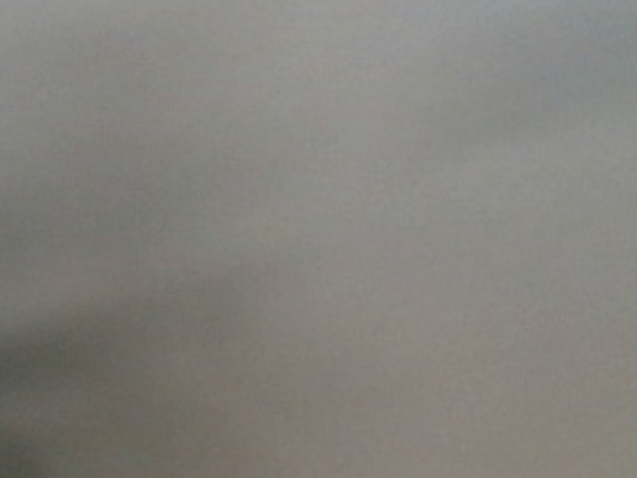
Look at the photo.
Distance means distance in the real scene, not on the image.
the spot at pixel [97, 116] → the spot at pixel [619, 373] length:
0.24 m
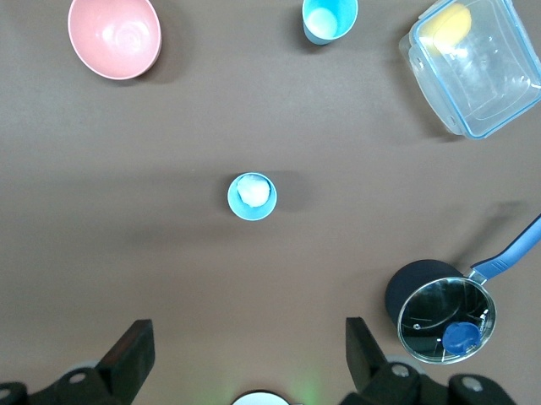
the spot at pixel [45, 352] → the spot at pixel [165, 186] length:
0.45 m
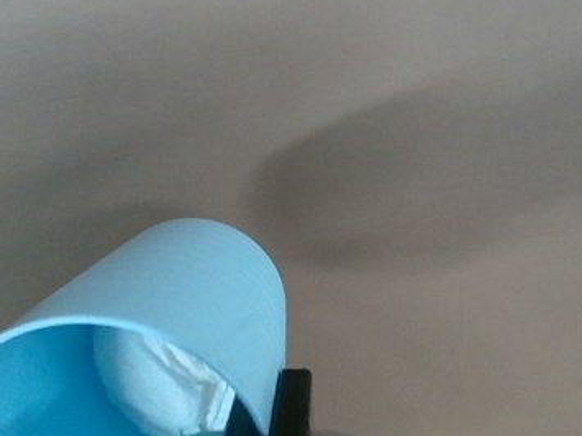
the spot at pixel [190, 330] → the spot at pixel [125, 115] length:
0.14 m
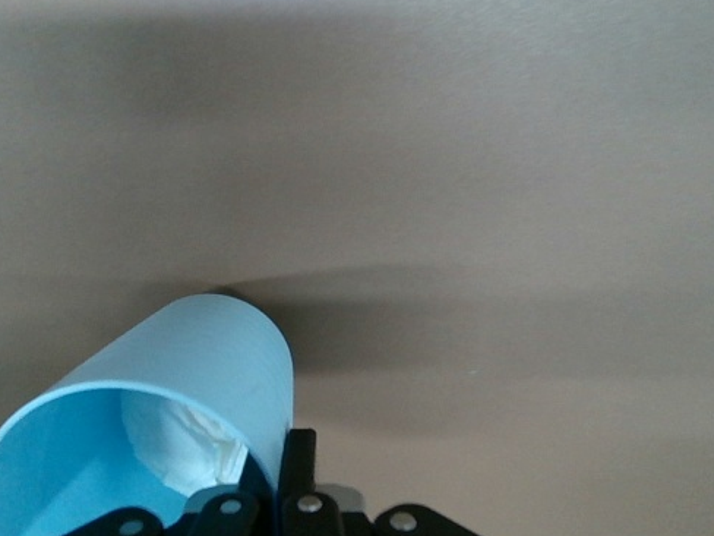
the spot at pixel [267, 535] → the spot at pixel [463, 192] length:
0.12 m
